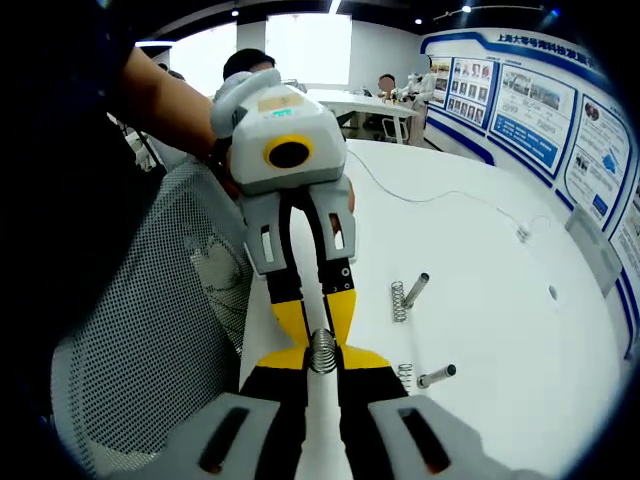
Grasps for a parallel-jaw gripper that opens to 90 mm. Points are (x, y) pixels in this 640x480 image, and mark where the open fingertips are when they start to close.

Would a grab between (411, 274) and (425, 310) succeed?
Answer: Yes

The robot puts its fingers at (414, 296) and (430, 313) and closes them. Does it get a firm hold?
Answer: No

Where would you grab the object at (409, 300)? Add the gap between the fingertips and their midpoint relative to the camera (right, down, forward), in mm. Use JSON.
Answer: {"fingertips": [[405, 274], [415, 311]], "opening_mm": 52, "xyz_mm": [101, 54, 228]}

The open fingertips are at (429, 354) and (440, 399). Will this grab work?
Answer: Yes

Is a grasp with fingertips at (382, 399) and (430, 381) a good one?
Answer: No

